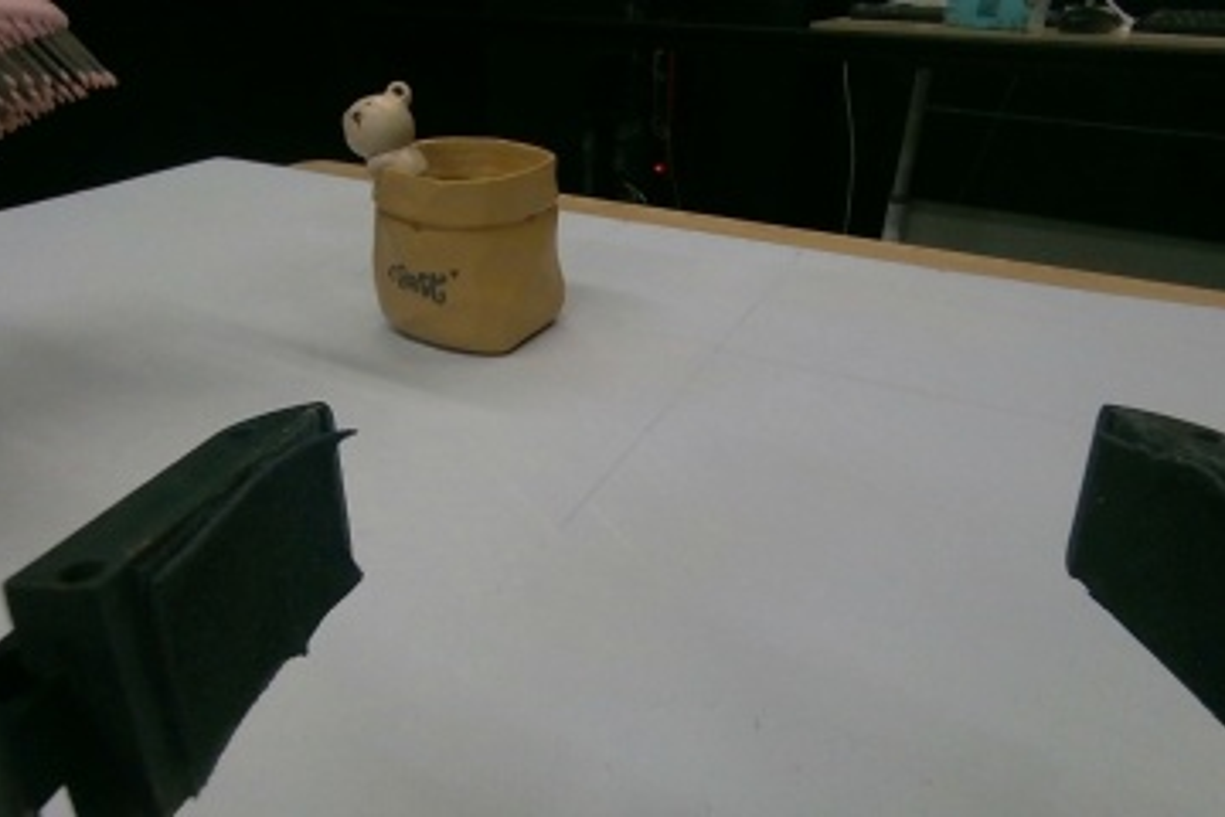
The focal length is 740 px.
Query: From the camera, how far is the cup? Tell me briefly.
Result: The depth is 29.6 centimetres.
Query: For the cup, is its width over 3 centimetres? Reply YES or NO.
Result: YES
